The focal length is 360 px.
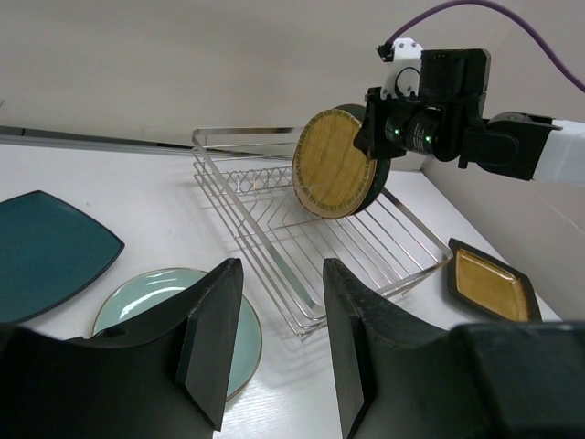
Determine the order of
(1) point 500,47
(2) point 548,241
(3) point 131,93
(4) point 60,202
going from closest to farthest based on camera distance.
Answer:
(4) point 60,202 < (3) point 131,93 < (2) point 548,241 < (1) point 500,47

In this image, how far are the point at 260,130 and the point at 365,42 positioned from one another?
0.29m

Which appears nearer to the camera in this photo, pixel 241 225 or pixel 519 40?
pixel 241 225

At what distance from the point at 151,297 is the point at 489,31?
960mm

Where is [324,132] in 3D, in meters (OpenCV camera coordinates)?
(0.055, -0.169, 0.655)

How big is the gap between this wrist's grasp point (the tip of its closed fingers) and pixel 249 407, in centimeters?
33.2

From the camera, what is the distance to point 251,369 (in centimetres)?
43.2

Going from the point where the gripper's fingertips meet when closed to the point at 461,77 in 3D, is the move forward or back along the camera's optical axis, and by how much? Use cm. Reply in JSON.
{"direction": "forward", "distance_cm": 22.4}

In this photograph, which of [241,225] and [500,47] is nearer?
[241,225]

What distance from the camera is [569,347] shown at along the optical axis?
33mm

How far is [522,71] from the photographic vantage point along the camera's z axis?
84.3 cm

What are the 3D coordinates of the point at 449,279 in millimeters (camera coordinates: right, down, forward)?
(300, 106, 693)

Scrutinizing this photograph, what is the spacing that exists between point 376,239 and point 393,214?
0.413 feet

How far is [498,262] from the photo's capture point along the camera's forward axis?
2.570 ft

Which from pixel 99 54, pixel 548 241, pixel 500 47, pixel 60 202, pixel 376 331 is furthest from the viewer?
pixel 500 47

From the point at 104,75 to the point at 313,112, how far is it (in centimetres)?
43.3

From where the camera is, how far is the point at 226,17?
628mm

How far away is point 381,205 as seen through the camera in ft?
2.62

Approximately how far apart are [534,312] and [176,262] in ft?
2.21

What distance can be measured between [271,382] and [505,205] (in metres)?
0.76

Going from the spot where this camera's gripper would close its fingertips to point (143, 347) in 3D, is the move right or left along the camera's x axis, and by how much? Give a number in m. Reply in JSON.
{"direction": "left", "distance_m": 0.018}

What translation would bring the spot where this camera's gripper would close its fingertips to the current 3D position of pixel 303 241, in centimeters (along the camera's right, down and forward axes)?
(2.2, 1.5, 51.2)

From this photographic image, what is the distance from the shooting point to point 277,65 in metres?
0.72

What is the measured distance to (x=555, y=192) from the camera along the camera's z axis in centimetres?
79.5

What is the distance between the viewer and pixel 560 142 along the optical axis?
33.6 cm

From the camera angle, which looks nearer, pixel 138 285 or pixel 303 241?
pixel 138 285

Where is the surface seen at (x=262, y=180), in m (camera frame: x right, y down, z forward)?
(-0.069, -0.094, 0.767)
